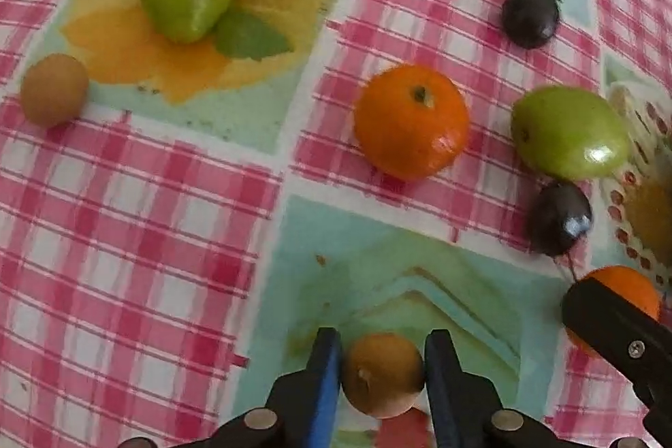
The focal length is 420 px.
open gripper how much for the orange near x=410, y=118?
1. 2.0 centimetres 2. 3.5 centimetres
2. 3.5 centimetres
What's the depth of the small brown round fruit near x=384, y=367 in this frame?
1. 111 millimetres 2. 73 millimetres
1. 111 millimetres
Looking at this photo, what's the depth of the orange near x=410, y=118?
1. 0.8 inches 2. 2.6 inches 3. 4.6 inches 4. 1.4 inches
3. 4.6 inches
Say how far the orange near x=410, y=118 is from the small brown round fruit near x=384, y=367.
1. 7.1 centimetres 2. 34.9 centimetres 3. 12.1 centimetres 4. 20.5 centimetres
1. 7.1 centimetres
